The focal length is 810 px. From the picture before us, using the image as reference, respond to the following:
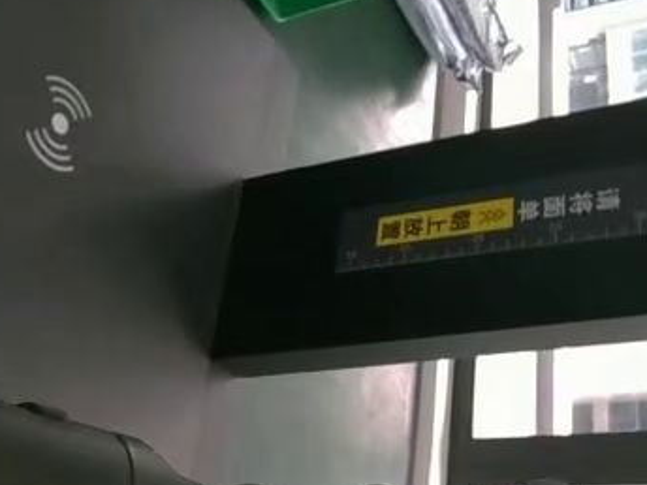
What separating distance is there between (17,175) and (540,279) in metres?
0.291

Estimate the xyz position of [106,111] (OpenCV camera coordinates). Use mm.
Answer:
(-130, -79, 504)

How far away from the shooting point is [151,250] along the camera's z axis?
1.703ft

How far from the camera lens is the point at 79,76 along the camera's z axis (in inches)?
19.30

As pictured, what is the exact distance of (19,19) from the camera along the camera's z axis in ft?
1.492

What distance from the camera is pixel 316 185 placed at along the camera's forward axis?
58.3 cm

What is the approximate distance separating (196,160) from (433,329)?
0.688ft

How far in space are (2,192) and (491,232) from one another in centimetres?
27.5

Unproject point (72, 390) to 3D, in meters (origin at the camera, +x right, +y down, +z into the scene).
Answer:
(-0.134, 0.080, 0.443)

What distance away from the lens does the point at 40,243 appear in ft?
1.446

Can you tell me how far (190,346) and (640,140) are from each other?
311mm

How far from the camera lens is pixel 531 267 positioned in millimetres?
468

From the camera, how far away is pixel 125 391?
47.9 cm

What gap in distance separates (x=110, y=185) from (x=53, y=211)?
4.9 centimetres

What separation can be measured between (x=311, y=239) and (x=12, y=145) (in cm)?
20.4

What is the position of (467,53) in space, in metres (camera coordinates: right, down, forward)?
(0.196, -0.255, 1.099)

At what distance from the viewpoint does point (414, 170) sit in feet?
1.785

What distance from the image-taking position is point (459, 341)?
477mm
